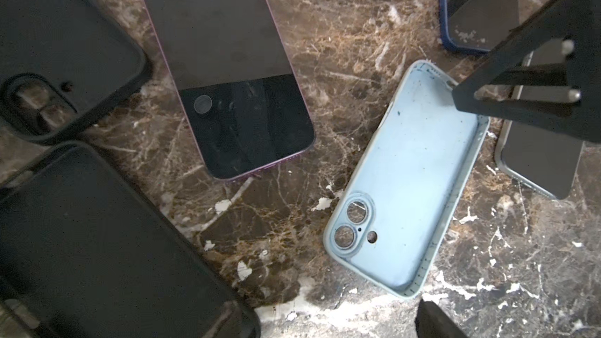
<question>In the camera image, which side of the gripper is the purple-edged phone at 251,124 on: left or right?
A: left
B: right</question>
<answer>A</answer>
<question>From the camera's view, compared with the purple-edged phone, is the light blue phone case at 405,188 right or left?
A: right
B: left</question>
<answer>A</answer>
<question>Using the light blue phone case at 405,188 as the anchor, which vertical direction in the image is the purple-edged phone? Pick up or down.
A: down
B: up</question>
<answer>B</answer>
